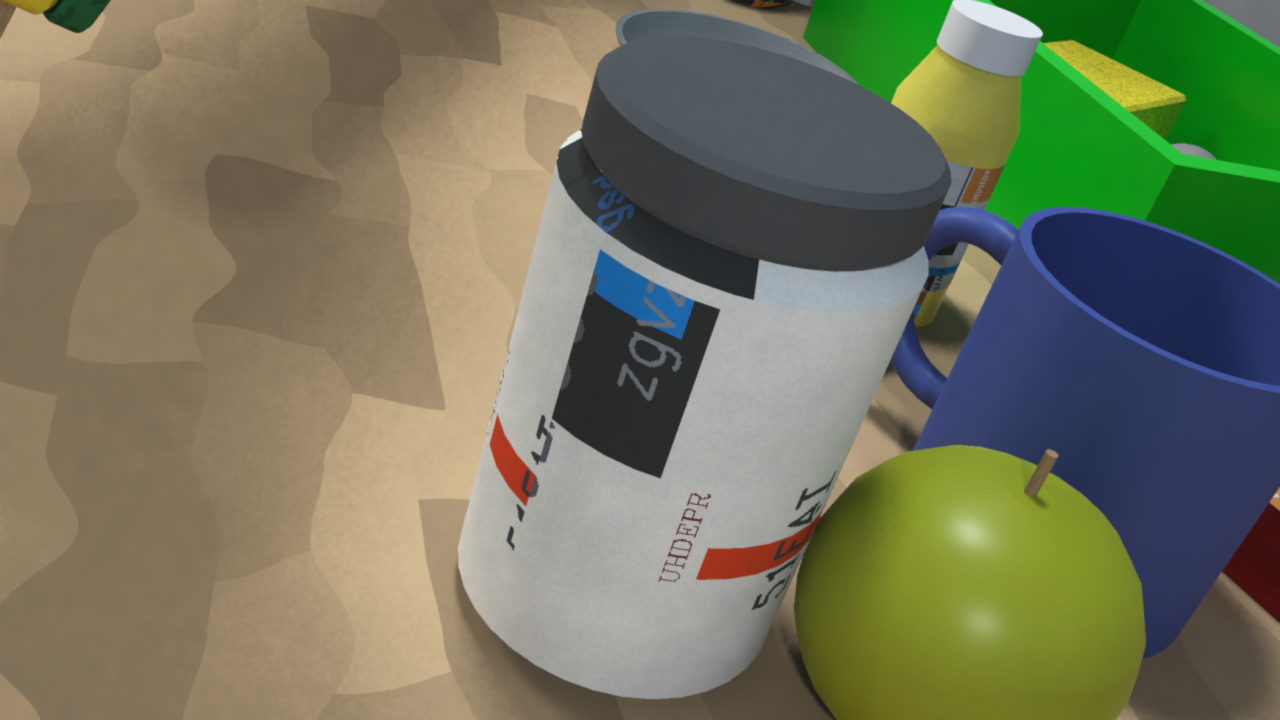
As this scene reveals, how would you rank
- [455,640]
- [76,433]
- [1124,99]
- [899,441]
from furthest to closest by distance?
[1124,99], [899,441], [76,433], [455,640]

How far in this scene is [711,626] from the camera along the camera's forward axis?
253 mm

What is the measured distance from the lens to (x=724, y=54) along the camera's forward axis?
9.71 inches

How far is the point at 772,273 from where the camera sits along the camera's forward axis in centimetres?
21.1

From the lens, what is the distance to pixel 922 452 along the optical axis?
0.875 ft

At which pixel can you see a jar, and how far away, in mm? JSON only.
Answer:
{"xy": [692, 359], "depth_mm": 217}

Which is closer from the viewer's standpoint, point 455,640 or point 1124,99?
point 455,640

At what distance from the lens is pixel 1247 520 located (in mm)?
305

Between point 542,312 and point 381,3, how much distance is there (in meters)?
0.38

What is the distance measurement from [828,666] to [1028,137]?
31.4cm

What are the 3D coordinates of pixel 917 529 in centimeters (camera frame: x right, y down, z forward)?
(5.3, 3.2, 24.4)

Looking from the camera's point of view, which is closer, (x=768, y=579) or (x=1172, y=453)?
(x=768, y=579)

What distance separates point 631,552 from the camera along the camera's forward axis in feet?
0.79

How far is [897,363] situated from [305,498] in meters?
0.17

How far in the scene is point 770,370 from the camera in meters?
0.22

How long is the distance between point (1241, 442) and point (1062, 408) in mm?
38

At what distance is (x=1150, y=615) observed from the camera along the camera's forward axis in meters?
0.31

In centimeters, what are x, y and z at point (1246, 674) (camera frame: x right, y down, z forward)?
(15.7, 8.1, 33.1)
